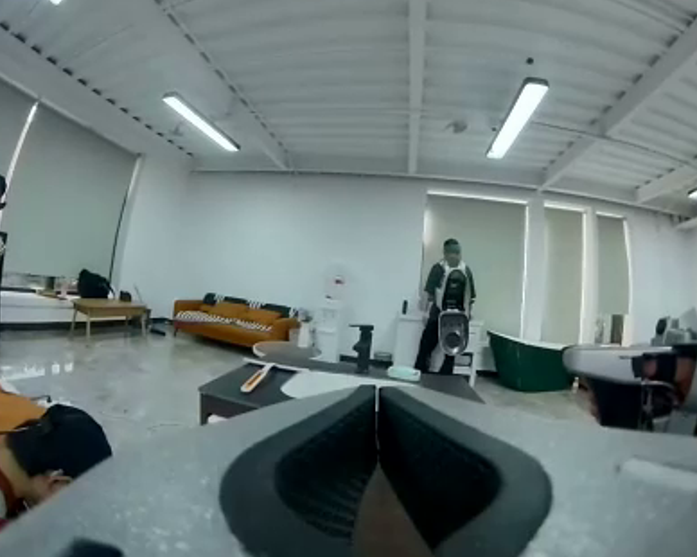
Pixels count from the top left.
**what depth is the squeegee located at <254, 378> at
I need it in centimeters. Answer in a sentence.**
Measured from the camera, the squeegee located at <254, 378> is 81.0 cm away.

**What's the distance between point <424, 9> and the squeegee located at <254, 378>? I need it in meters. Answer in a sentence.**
Point <424, 9> and the squeegee located at <254, 378> sit about 2.060 m from each other.

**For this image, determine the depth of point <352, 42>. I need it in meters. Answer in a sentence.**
Point <352, 42> is at a depth of 1.641 m.

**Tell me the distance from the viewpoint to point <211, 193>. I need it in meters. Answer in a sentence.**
Point <211, 193> lies at roughly 4.341 m from the camera.

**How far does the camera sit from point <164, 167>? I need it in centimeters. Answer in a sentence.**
The depth of point <164, 167> is 385.8 cm.

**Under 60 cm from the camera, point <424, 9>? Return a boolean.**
False

